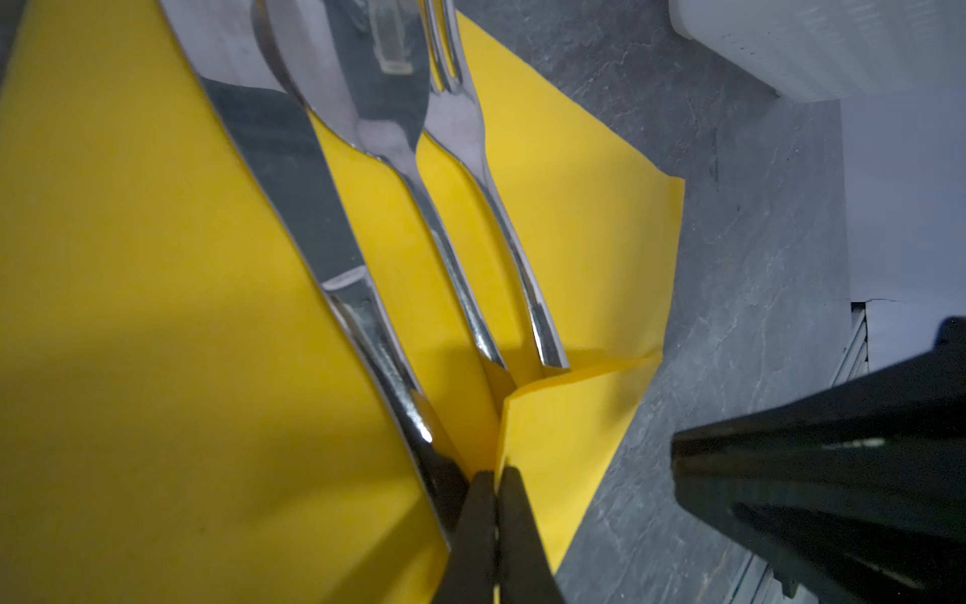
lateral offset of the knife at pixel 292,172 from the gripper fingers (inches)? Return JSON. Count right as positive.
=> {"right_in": -1.7}
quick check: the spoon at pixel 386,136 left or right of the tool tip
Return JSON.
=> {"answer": "left"}
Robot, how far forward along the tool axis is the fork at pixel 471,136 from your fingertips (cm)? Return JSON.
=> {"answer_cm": 4.8}
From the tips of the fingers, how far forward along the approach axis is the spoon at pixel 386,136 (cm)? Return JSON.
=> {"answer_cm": 3.2}
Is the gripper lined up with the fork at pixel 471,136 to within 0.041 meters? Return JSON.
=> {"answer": false}
